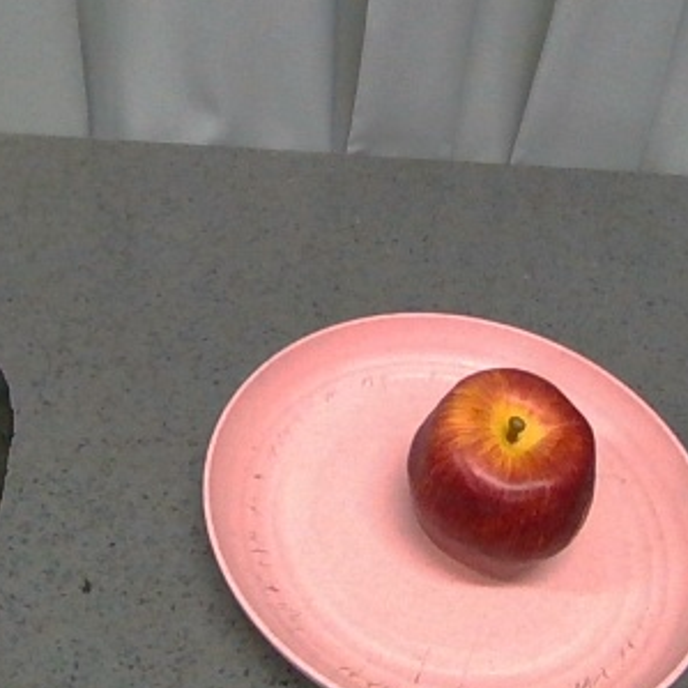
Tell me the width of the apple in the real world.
8.2 cm
